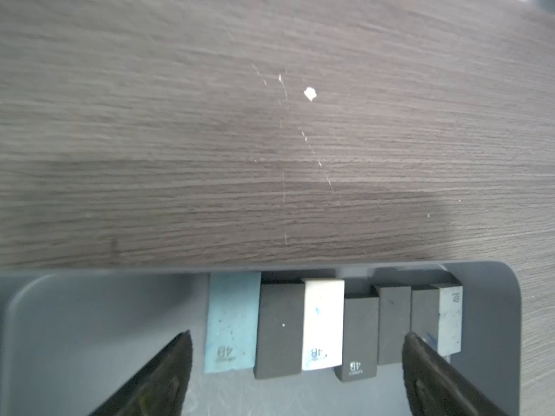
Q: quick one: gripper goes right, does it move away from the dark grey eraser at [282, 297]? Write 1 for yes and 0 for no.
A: 1
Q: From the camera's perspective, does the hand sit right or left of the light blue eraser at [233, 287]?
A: Right.
